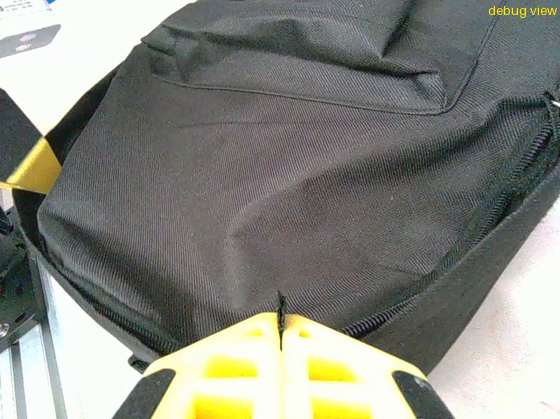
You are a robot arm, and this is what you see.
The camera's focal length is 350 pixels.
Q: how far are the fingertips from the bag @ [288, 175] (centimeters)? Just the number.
12.6
